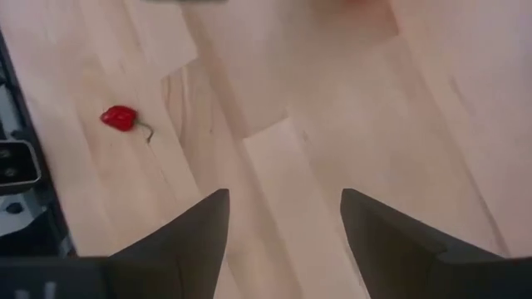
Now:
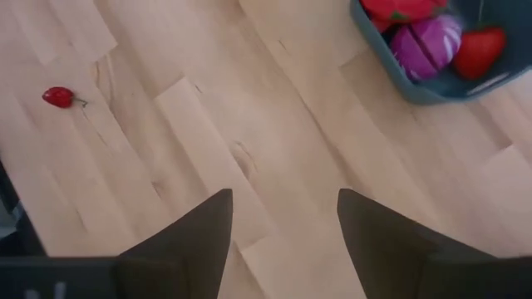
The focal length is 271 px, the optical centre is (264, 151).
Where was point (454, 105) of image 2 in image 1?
out of view
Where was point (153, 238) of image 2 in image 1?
on the gripper
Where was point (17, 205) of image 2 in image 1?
[67, 236]
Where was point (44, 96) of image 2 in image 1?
[103, 118]
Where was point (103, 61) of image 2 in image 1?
[177, 75]
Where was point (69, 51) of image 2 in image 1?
[136, 56]
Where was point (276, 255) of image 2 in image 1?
out of view
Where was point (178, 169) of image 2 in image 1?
[262, 245]
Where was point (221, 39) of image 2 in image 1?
[352, 67]
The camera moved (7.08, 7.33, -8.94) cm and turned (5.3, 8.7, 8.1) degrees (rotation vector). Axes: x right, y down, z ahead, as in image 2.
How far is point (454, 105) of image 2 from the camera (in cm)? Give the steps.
In image 1: out of view, so can't triangulate
Depth ≈ 25.5 cm
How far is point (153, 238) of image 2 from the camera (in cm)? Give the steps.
In image 1: it moves with the camera, so can't triangulate
Depth ≈ 6.5 cm
